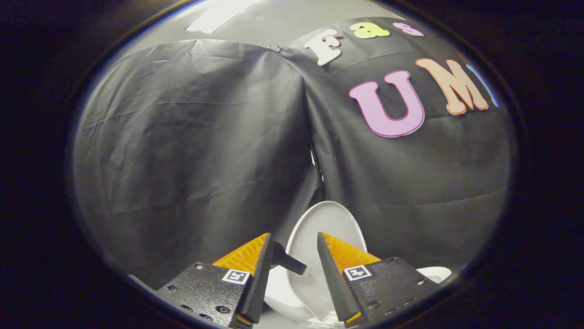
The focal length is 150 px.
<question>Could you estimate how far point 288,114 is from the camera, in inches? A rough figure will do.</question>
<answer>Around 27 in.</answer>
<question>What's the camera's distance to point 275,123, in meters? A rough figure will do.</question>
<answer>The depth is 0.64 m.</answer>
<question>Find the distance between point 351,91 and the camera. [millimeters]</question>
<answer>The camera is 604 mm from point 351,91.</answer>
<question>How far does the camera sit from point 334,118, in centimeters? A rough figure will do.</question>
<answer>I'd say 69 cm.</answer>
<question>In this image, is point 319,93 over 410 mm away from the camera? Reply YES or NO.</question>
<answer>YES</answer>
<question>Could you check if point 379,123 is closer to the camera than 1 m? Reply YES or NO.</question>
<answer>YES</answer>
